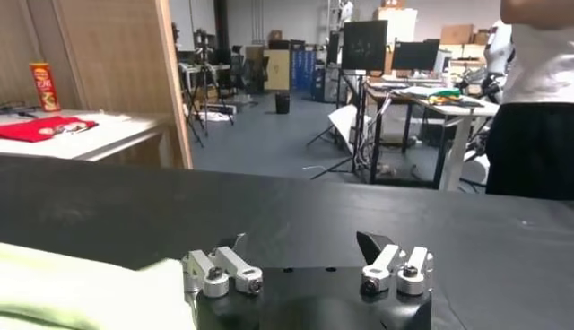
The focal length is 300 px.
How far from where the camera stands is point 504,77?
6.842 feet

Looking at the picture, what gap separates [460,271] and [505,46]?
2.451 meters

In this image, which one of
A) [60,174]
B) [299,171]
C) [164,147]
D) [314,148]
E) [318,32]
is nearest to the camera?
[60,174]

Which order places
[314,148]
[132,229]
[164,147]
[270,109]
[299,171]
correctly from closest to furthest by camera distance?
[132,229] → [164,147] → [299,171] → [314,148] → [270,109]

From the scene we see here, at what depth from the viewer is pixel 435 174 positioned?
2235mm

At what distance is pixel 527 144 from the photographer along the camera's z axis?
0.677 m

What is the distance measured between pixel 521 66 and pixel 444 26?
21.225 ft

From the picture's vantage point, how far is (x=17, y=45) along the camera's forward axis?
1.584m

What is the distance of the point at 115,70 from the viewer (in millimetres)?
1433

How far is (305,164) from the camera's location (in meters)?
2.954

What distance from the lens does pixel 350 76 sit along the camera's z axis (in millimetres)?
3554

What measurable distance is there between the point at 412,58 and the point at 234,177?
353.0 centimetres

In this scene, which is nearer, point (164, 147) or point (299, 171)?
point (164, 147)

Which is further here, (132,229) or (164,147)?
(164,147)

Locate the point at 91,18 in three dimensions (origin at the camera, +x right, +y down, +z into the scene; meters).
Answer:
(-0.905, -0.697, 1.342)

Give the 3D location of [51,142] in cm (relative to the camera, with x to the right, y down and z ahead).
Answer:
(-71.4, -8.4, 87.9)

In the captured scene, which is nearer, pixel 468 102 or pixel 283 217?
pixel 283 217

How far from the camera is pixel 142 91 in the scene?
4.858 feet

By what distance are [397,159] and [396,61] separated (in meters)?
1.303

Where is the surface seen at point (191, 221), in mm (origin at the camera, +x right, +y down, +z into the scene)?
(-156, 82, 471)

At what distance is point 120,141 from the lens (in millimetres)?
983

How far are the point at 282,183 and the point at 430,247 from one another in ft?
0.973

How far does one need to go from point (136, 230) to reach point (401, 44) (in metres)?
3.771
